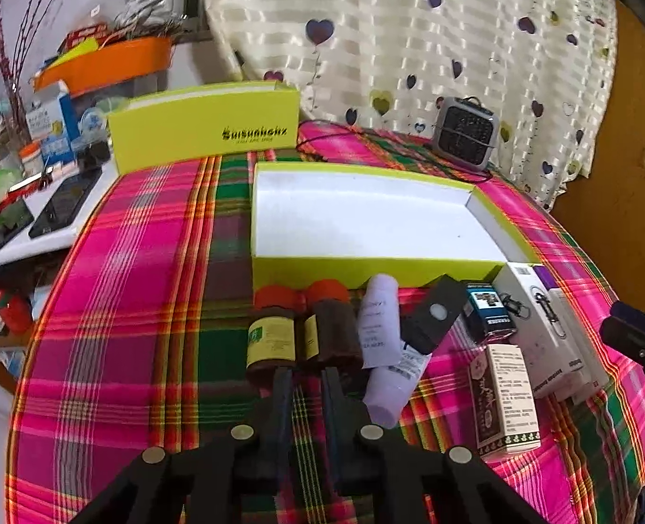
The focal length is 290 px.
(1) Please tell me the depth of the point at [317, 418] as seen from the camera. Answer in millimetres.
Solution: 144
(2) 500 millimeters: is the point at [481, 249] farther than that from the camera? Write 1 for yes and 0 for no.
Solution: 0
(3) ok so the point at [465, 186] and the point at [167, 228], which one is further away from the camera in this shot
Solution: point at [465, 186]
